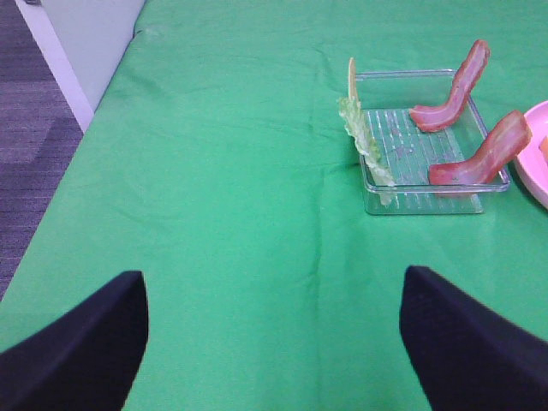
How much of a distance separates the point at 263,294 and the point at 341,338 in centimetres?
7.9

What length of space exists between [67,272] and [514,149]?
439 millimetres

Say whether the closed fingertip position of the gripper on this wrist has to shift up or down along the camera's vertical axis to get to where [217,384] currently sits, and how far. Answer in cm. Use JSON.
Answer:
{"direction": "down", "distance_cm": 12.6}

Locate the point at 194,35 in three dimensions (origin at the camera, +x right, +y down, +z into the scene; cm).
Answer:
(-12.7, -24.8, 69.7)

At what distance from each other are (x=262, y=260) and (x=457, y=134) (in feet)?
0.946

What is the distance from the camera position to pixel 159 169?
500 mm

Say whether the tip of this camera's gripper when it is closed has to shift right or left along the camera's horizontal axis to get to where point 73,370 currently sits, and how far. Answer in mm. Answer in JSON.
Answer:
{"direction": "left", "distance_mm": 37}

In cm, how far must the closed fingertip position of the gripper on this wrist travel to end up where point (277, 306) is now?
27.1

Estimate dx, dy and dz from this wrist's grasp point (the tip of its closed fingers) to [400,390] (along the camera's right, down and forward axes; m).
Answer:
(0.100, 0.127, 0.211)

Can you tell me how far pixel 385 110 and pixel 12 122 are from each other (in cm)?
172.0

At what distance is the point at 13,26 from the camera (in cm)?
227.3

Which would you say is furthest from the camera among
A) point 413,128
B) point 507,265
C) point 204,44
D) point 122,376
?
point 204,44

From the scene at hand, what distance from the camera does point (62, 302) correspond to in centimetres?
39.2

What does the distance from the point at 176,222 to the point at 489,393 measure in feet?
1.297

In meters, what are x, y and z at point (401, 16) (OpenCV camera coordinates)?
(0.214, -0.282, 0.707)

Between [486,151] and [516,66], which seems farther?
[516,66]

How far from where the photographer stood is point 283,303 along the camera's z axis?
1.255 ft

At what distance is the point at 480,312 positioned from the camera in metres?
0.092

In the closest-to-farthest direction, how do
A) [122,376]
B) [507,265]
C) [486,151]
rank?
[122,376] < [507,265] < [486,151]

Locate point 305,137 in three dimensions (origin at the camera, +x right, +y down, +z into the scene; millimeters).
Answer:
(41, -61, 524)

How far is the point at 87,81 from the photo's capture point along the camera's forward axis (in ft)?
1.865

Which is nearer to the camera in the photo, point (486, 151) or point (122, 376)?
point (122, 376)

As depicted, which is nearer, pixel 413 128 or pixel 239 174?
pixel 239 174

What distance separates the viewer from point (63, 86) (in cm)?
55.5

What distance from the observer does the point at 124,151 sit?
522 mm

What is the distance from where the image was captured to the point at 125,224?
44.9 centimetres

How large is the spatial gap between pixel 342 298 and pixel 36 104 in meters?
1.859
